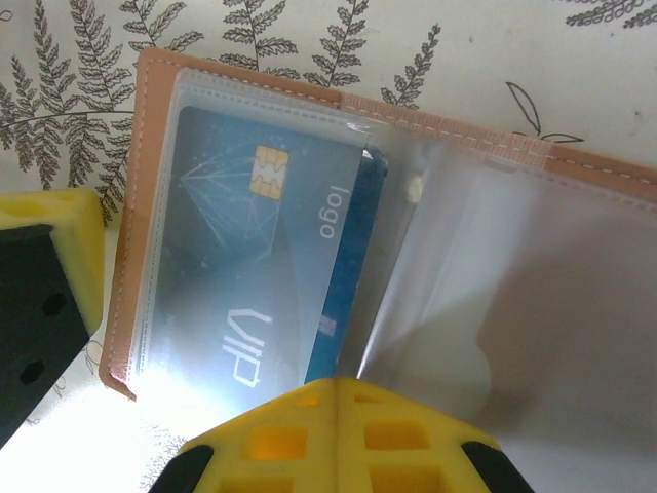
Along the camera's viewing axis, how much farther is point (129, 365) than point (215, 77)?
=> 1 in
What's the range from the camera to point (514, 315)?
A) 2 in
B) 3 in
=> B
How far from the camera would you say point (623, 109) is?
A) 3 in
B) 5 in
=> A
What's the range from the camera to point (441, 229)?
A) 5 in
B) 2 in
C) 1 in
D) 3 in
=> D
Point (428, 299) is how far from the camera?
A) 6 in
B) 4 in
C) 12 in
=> B
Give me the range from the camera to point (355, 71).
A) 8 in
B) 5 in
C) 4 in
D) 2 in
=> C
